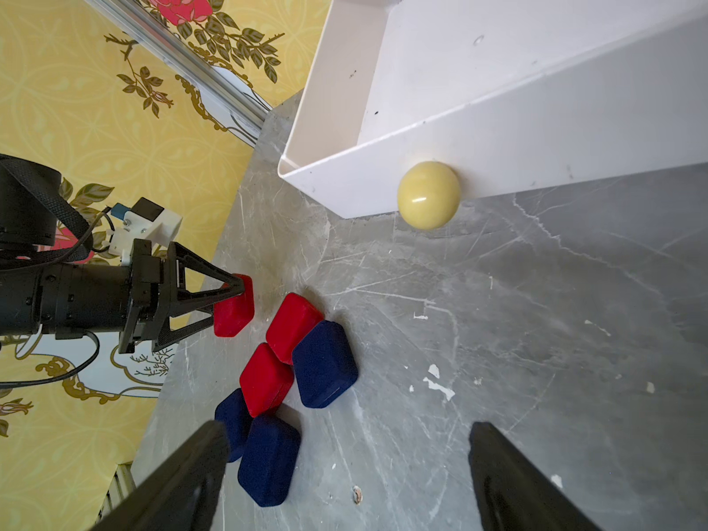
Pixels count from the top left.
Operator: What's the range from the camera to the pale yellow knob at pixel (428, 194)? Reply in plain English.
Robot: It's about 0.131 m away.
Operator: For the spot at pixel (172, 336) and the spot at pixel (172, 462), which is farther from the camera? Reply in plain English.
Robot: The spot at pixel (172, 336) is further away.
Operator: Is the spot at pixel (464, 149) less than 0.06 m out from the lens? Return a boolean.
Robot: false
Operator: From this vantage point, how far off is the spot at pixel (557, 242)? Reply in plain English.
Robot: Depth: 0.194 m.
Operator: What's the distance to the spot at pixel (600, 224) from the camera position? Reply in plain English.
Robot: Close to 0.182 m.
